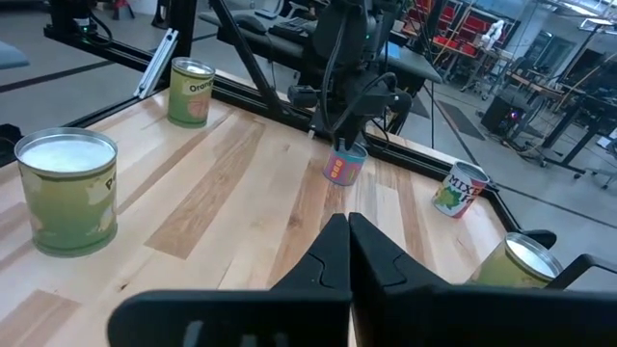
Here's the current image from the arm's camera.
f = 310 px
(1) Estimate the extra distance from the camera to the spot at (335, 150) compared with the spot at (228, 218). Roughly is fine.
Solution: About 122 millimeters.
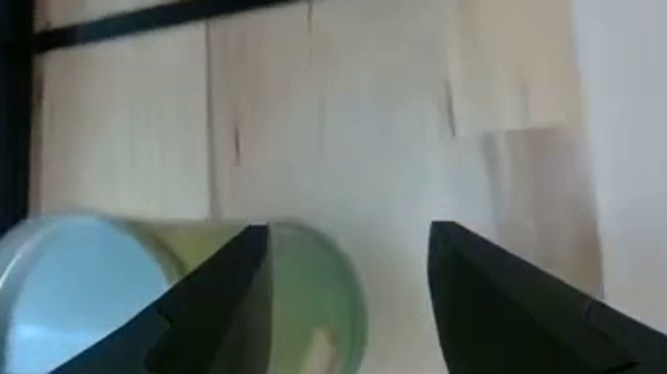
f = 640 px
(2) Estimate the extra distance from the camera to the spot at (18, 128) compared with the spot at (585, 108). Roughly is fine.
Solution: About 82 millimeters.
